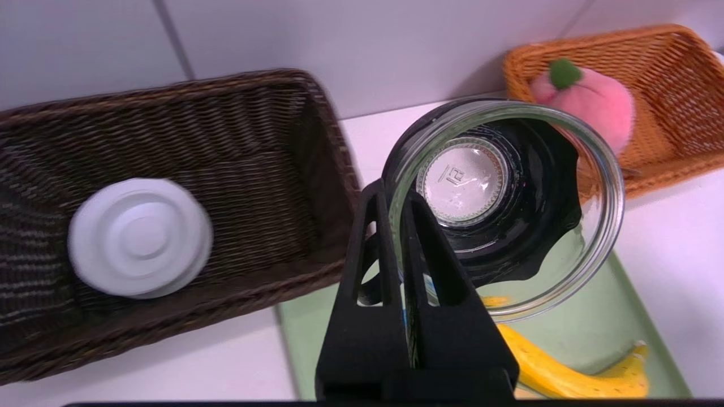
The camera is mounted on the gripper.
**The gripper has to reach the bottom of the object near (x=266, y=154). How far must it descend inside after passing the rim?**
10.0 cm

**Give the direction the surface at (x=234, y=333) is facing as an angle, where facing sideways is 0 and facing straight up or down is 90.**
90 deg

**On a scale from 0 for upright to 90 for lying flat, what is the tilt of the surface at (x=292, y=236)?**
88 deg

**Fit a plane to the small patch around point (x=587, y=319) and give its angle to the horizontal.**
0 deg

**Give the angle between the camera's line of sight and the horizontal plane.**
68 deg

